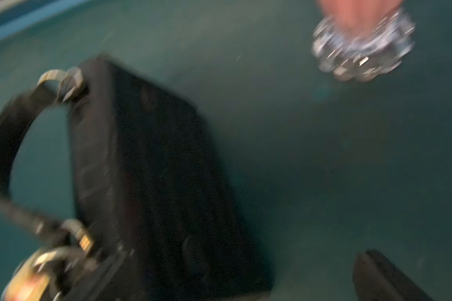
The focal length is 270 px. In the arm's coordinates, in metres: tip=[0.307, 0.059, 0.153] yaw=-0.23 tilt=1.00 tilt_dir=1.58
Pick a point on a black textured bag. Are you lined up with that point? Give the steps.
Black textured bag: at (155, 202)
Spot straight below the gripper: (299, 281)
Offset right in the image ≈ -0.072 m
Offset up in the image ≈ 0.042 m
Image right, in the arm's axes = (cos(yaw), sin(yaw)) = (cos(-0.23), sin(-0.23)) = (0.974, -0.228)
Image up, in the arm's axes = (-sin(yaw), cos(yaw)) = (0.228, 0.974)
Move = offset right × image right + offset up × image up = -0.072 × (0.974, -0.228) + 0.042 × (0.228, 0.974) = (-0.061, 0.057) m
Target = tip + move = (0.307, 0.059) + (-0.061, 0.057) = (0.246, 0.116) m
Distance to move = √((-0.061)² + 0.057²) = 0.083 m
Lined up (within 0.02 m)? 0.083 ≥ 0.02, so no
